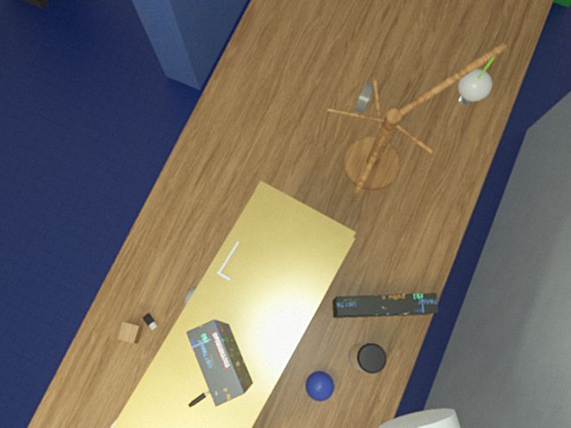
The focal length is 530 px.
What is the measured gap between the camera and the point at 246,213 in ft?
2.631

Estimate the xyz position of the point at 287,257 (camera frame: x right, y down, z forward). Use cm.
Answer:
(0.3, 6.5, 78.6)

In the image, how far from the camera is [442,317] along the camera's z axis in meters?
1.926

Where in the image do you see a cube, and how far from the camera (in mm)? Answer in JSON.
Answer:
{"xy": [130, 332], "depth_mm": 1051}

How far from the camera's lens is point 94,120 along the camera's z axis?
211.2 centimetres

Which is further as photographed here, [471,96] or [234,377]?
[471,96]

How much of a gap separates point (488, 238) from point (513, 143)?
15.78 inches

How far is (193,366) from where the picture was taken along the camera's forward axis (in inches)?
29.50

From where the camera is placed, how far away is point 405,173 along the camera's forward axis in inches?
45.88

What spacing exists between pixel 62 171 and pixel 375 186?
1.413m

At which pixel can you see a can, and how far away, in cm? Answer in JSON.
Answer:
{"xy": [368, 357], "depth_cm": 94.4}

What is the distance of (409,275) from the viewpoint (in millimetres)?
1113

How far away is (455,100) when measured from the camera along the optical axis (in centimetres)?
120.6

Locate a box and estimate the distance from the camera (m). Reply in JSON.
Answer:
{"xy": [220, 361], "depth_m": 0.596}

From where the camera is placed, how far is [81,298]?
194.4cm

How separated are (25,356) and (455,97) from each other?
5.527 ft

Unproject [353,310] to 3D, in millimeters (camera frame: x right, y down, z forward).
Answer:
(129, 182, 1005)

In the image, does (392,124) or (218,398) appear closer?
(218,398)

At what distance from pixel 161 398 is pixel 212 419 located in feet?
0.255

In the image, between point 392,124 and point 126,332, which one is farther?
point 126,332
